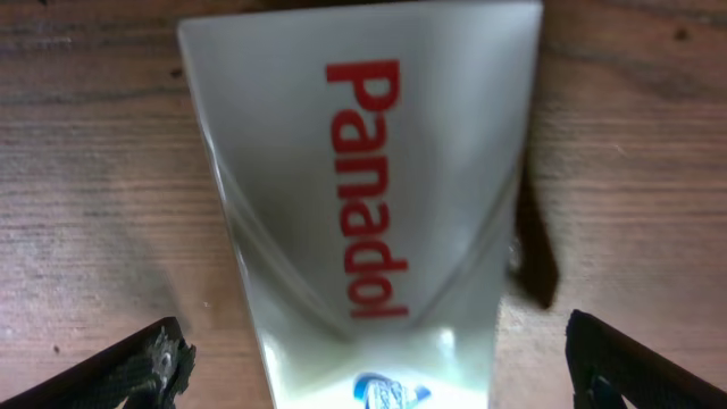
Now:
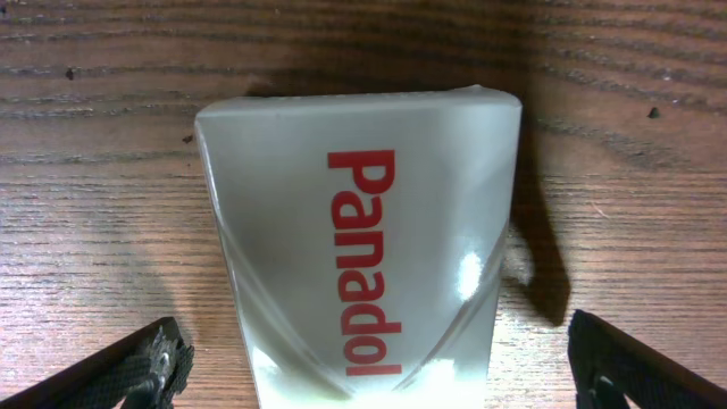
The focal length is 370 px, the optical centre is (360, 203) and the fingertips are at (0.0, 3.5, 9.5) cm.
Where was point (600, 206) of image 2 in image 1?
[617, 142]
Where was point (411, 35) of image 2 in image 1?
out of view
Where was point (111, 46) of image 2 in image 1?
out of view
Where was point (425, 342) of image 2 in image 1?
[433, 282]
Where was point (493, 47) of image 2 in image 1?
out of view
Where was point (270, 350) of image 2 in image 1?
[271, 295]
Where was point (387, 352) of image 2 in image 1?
[393, 292]
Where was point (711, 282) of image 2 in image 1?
out of view
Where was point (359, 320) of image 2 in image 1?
[363, 257]
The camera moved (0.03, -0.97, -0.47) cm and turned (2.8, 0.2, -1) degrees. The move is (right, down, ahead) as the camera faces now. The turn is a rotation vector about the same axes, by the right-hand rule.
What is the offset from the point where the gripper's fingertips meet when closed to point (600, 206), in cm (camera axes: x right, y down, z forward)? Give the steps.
Same point in image 1: (617, 142)
Lens distortion: small
Without the rotation = (617, 142) rotated by (-2.8, -0.2, 1) degrees = (614, 165)
Parallax in y = 165 - 206 = -41 px
Pixels from centre = 165 - 203 = -38 px
Depth = (focal length * move down - pixels from centre * move ahead) / parallax = (370 * (-0.97) - (-38) * (-0.47)) / (-41) = (-358.9 - 17.86) / (-41) = -376.76 / (-41) = 9.2 cm
Right of the camera = (x - centre x) * depth / focal length = (600 - 360) * 9.2 / 370 = 6.0 cm
Down from the camera = (y - centre y) * depth / focal length = (206 - 203) * 9.2 / 370 = 0.1 cm
From the fingertips = (right, down, depth) - fingertips = (6.0, 0.1, 9.2) - (0.0, 3.5, 9.5) = (6.0, -3.4, -0.3) cm
Between the fingers? no
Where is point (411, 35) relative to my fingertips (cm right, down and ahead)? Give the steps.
Same point in image 1: out of view, so can't triangulate
Depth by eye ≈ 7.5 cm
Right of the camera = (x - centre x) * depth / focal length = (411 - 360) * 7.5 / 370 = 1.0 cm
Down from the camera = (y - centre y) * depth / focal length = (35 - 203) * 7.5 / 370 = -3.4 cm
From the fingertips = (right, down, depth) - fingertips = (1.0, -3.4, 7.5) - (0.0, 3.5, 9.5) = (1.0, -6.9, -2.0) cm
Between the fingers? no
